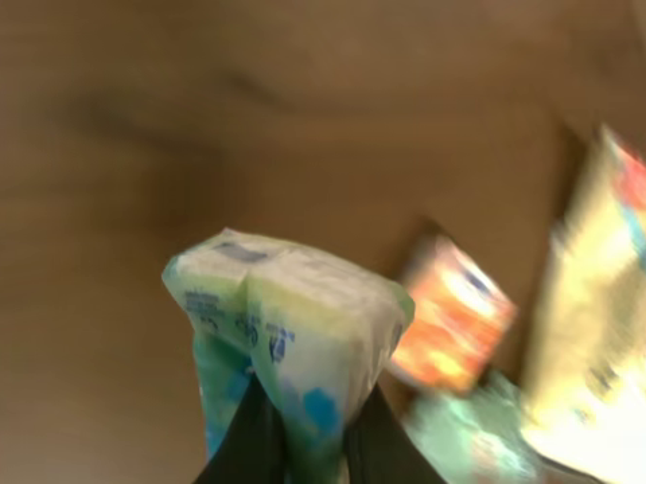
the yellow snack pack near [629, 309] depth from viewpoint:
0.275 metres
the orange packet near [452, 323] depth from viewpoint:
0.239 metres
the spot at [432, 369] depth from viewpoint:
0.233 metres
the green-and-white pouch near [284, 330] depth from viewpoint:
0.077 metres
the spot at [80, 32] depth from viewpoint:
0.205 metres
